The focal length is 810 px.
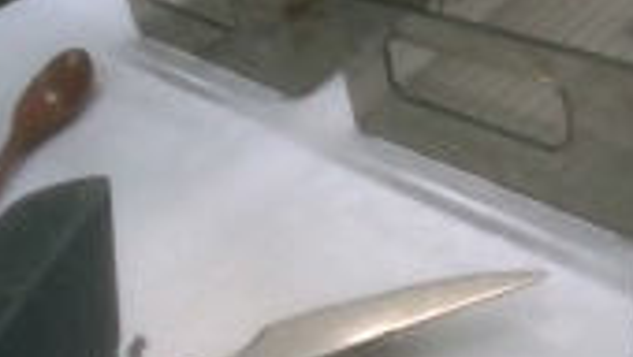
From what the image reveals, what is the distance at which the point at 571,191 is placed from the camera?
30.0cm

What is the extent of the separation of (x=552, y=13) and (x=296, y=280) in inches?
8.33

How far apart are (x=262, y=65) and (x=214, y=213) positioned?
96 millimetres

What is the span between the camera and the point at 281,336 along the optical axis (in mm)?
274

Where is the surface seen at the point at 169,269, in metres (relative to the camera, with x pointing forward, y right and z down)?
(0.334, -0.061, 0.038)

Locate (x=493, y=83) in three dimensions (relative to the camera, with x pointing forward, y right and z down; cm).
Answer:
(33.9, 7.4, -4.0)

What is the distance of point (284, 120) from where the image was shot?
15.79 inches

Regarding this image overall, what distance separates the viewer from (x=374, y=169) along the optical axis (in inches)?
14.05

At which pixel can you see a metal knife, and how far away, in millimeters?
(340, 336), 266 millimeters

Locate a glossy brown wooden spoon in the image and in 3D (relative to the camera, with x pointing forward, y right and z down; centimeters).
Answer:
[9,161], at (41.2, -15.7, -0.9)

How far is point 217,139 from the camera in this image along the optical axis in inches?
15.71

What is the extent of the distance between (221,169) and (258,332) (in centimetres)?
10.4

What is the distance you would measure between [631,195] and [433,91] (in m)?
0.095

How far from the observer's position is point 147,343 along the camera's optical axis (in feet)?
1.000

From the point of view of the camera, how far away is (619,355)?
262mm

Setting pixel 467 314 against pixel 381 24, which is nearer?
pixel 467 314

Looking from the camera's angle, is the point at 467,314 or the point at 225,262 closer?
the point at 467,314

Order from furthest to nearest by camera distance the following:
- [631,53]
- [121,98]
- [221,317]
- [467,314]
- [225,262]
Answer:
[121,98] → [631,53] → [225,262] → [221,317] → [467,314]

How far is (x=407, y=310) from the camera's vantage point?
0.266 meters
